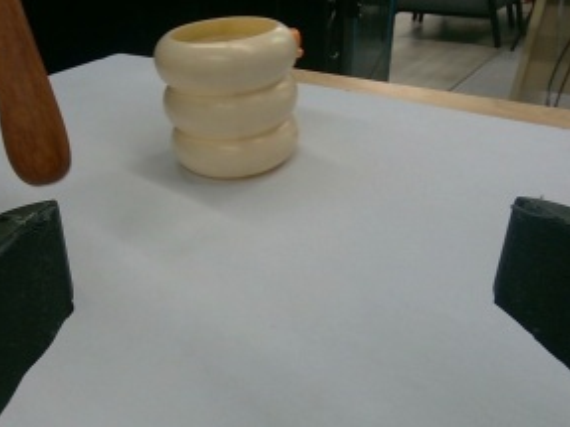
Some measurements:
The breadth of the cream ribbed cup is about 9.7 centimetres.
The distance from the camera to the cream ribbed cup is 29.3 centimetres.
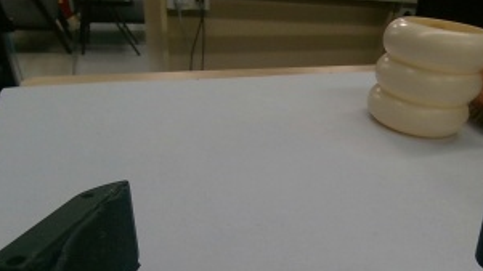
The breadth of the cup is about 10.1 centimetres.
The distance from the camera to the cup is 31.7 centimetres.
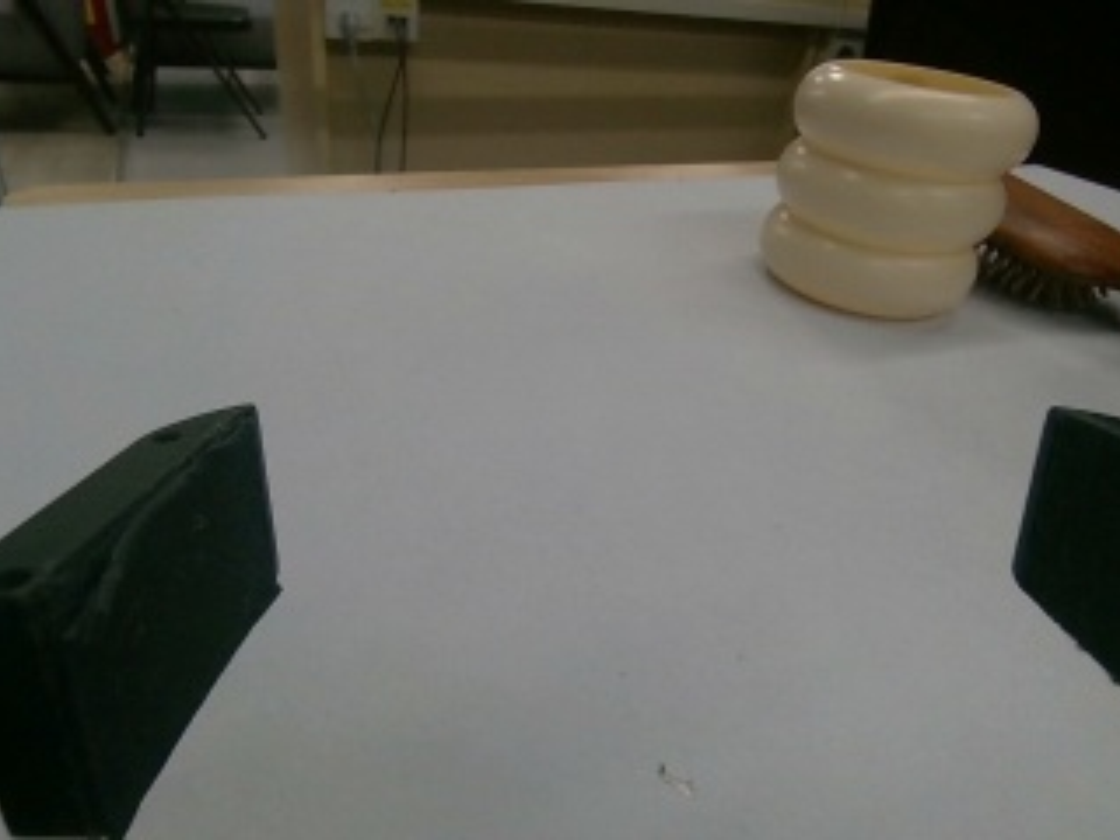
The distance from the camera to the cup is 32.2 centimetres.
